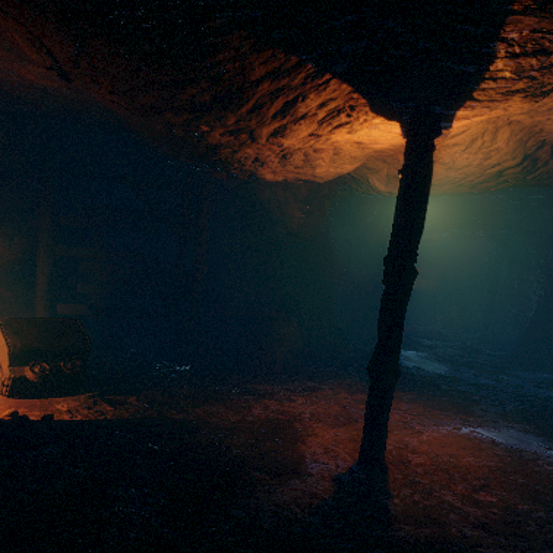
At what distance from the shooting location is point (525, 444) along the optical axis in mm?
8251

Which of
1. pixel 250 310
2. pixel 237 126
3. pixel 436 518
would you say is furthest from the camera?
pixel 250 310

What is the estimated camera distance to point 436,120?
252 inches

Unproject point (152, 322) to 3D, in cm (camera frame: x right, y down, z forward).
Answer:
(-337, 126, 1234)

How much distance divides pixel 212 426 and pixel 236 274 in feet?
21.0

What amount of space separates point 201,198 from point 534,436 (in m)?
8.31

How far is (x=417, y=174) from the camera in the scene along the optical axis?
6.43 m

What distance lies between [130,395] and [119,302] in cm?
458

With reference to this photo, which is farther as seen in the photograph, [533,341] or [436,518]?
[533,341]

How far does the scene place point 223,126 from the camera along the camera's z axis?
6461 mm

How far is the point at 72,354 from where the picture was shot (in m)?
8.10

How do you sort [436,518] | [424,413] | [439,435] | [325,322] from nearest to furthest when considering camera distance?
[436,518], [439,435], [424,413], [325,322]

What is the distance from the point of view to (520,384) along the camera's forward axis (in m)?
13.5

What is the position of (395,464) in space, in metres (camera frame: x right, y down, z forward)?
(1.72, 2.75, 6.73)

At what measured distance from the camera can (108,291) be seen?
35.4 feet

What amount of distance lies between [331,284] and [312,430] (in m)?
7.79

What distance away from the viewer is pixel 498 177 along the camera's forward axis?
1013cm

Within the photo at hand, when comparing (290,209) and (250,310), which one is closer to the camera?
(290,209)

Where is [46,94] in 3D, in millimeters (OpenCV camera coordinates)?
(-3908, -3041, 7960)

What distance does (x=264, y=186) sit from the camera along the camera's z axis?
11838 millimetres

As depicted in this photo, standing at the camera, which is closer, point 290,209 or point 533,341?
point 290,209

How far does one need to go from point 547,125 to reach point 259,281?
7421mm

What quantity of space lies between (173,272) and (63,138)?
3756 millimetres
